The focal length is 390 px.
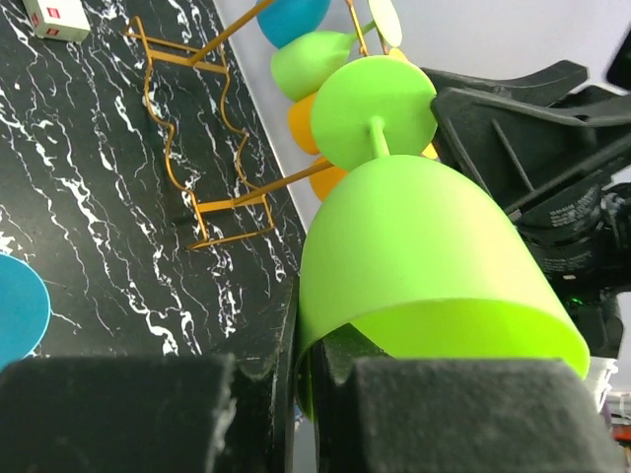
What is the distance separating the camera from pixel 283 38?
21.38 inches

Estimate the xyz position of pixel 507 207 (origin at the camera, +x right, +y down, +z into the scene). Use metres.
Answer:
(0.115, -0.018, 0.223)

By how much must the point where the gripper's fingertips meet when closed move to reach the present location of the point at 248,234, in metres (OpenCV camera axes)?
(-0.102, -0.028, 0.529)

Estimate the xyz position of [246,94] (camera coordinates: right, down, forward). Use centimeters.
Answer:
(-12.1, -28.6, 75.9)

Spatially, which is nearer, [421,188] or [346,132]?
[421,188]

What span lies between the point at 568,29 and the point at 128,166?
61.8cm

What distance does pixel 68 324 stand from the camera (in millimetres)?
431

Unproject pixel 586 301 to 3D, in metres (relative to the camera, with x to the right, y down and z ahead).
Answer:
(0.213, 0.047, 0.293)

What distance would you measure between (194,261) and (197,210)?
0.084 m

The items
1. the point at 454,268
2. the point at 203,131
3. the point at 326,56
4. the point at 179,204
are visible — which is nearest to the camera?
the point at 454,268

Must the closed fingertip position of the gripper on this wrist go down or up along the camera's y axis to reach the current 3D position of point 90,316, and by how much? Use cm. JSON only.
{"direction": "down", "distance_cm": 7.2}

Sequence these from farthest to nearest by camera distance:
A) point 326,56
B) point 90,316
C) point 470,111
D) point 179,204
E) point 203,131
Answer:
1. point 203,131
2. point 179,204
3. point 326,56
4. point 90,316
5. point 470,111

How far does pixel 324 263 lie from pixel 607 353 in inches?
13.04

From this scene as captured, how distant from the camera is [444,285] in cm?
8.4

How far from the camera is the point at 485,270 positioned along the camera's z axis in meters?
0.087

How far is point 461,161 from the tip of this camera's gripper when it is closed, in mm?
121

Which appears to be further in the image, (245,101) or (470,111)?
(245,101)

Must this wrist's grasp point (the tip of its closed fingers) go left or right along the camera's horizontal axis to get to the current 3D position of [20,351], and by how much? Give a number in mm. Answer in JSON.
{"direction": "left", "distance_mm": 202}

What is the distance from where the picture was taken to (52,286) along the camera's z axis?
0.427m

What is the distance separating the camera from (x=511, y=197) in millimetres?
223

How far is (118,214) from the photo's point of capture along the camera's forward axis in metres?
0.505

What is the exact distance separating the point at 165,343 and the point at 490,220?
0.497 metres

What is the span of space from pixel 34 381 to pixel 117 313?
1.634ft

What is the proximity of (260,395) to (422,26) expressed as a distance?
682 mm

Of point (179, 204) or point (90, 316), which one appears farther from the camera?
point (179, 204)

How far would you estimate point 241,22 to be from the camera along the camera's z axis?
53.6 cm

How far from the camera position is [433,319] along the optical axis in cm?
14.6
